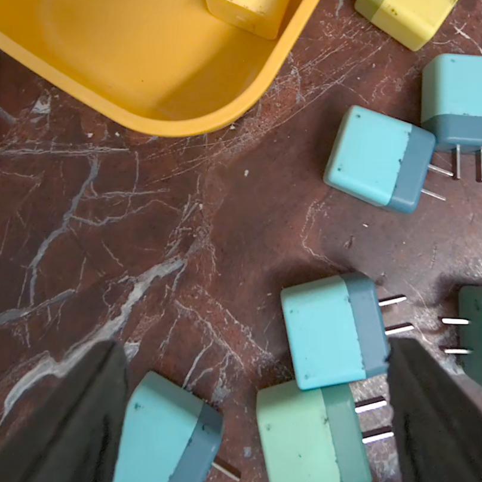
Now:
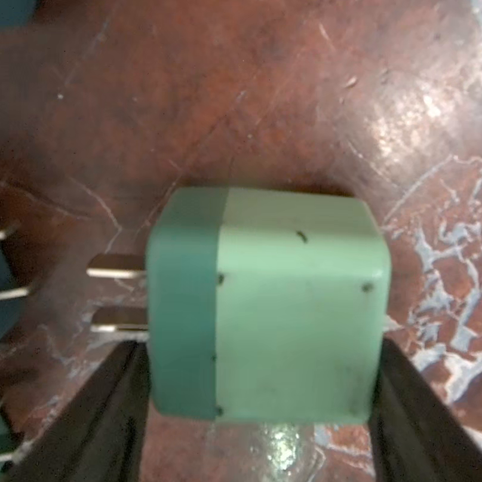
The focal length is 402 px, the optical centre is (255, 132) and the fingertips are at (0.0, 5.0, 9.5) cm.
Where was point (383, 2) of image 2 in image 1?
out of view
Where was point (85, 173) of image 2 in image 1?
[411, 278]
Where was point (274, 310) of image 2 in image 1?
out of view
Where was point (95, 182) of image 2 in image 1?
[415, 282]
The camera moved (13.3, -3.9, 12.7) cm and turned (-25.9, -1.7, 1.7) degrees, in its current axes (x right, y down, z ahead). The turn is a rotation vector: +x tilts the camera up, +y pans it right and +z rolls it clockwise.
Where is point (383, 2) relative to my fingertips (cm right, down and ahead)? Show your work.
Same point in image 1: out of view, so can't triangulate
Estimated depth ≈ 8.5 cm
Right of the camera ≈ 2.7 cm
Down from the camera ≈ -2.6 cm
Offset = (right, down, depth) - fingertips = (2.7, -2.6, 8.5) - (0.0, 5.0, 9.5) = (2.7, -7.6, -1.0) cm
Would the fingertips close on that exact spot? no
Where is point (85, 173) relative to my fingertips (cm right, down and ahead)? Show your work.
Same point in image 1: (411, 278)
Lens distortion: small
Corrected for the turn = (411, 278) rotated by (25.9, 1.7, -1.7) degrees = (418, 86)
Disparity in x = 418 - 85 = 333 px
Pixels from centre = 418 - 255 = 163 px
Depth = (focal length * move right - pixels from centre * move ahead) / disparity = (402 * 13.3 - 163 * 12.7) / 333 = (5346.6 - 2070.1) / 333 = 3276.5 / 333 = 9.8 cm
Right of the camera = (x - centre x) * depth / focal length = (85 - 255) * 9.8 / 402 = -4.1 cm
Down from the camera = (y - centre y) * depth / focal length = (173 - 132) * 9.8 / 402 = 1.0 cm
Offset = (right, down, depth) - fingertips = (-4.1, 1.0, 9.8) - (0.0, 5.0, 9.5) = (-4.1, -4.0, 0.3) cm
Would the fingertips close on that exact spot? no
